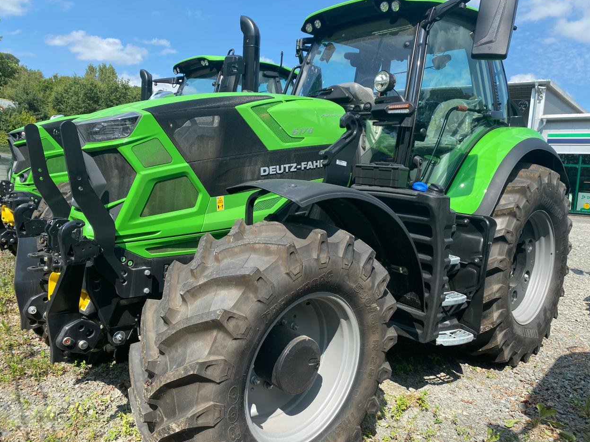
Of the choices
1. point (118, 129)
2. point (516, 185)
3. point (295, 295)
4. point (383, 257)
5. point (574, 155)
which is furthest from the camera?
point (574, 155)

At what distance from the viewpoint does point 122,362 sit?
3.39 m

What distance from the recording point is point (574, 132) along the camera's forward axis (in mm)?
16648

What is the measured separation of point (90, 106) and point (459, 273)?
48141 mm

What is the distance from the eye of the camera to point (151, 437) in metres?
1.80

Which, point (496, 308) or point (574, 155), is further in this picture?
point (574, 155)

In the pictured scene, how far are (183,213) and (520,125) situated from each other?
142 inches

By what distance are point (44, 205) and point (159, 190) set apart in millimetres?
3155

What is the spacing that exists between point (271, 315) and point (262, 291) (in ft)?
0.41

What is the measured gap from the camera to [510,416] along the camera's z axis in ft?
9.71

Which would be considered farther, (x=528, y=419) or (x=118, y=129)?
(x=528, y=419)

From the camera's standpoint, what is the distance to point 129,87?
51.6m

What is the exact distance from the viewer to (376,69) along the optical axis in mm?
3376

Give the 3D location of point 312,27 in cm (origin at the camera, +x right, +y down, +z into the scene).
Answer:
(14, -158, 370)

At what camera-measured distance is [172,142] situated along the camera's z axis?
2474mm

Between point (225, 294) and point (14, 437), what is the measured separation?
174 cm

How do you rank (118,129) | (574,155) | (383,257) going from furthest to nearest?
(574,155) > (383,257) > (118,129)

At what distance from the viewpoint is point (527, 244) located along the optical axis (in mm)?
3991

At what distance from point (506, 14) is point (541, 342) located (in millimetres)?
2852

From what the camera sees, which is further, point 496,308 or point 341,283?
point 496,308

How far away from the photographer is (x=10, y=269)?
5.94 meters

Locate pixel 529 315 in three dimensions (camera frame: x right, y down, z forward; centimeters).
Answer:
(203, 82, 393)

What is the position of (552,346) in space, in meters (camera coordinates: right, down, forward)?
(2.35, 1.14, 4.12)
